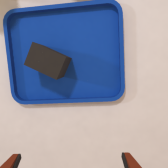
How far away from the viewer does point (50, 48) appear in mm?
345

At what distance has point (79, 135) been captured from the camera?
369 millimetres

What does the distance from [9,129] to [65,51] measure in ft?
0.754

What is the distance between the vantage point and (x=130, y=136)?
14.12 inches

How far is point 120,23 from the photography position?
0.314 metres

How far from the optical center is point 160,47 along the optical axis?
1.079 ft

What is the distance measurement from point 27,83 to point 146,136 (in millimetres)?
290

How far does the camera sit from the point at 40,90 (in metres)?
0.360

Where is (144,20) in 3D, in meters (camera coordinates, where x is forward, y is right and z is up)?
(0.325, 0.121, 0.128)

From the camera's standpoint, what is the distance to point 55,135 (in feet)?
1.227

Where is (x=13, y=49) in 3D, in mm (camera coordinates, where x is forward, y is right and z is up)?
(353, -156, 77)

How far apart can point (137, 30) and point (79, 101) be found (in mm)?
189

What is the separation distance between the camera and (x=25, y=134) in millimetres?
381

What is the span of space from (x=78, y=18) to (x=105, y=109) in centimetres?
20.5

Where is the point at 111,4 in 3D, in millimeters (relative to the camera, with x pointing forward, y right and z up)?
(312, 54, 155)

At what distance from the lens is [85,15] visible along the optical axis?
330mm
